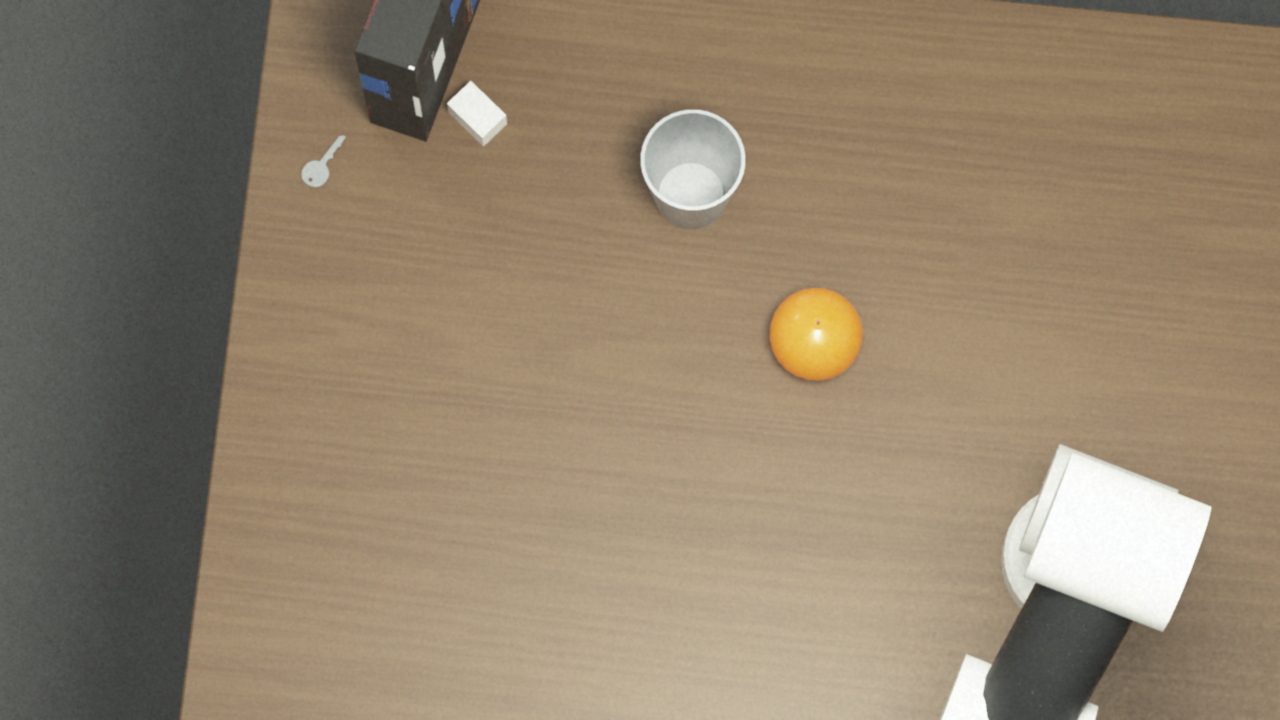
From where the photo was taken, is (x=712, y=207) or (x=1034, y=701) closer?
(x=1034, y=701)

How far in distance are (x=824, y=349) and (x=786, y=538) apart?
17.3 centimetres

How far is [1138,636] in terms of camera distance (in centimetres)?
346.6

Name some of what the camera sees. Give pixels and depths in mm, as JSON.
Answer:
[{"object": "block", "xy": [477, 113], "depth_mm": 3548}]

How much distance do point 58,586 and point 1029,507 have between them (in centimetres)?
123.2

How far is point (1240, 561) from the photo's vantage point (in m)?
3.482

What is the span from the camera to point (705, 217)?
11.459ft

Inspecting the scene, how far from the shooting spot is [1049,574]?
9.144 feet

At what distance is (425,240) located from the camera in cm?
354.9

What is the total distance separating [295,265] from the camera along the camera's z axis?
3543 millimetres

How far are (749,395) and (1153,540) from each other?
0.801 metres

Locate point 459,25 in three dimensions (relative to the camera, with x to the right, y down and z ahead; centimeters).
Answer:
(-16.1, -29.9, 352.9)

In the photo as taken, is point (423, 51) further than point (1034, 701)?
Yes

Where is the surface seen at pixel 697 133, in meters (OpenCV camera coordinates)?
(0.051, -0.201, 3.499)

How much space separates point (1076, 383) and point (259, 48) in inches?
48.12

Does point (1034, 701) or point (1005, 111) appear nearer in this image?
point (1034, 701)

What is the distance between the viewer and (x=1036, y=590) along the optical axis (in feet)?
9.342

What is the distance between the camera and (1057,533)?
109.07 inches
